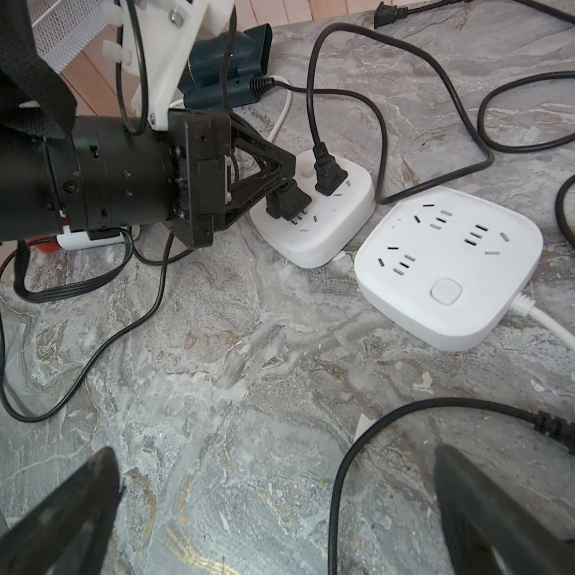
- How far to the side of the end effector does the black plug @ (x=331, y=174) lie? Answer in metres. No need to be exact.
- Maybe 0.04 metres right.
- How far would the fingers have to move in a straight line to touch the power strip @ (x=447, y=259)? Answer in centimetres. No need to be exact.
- Looks like 18 centimetres.
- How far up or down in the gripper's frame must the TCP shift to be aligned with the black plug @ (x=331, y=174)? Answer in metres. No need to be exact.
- Move 0.04 metres up.
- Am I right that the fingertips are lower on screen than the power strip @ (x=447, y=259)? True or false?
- True.
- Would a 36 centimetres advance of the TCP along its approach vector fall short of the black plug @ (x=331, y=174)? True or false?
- false
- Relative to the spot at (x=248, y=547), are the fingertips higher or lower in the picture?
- The fingertips are higher in the picture.
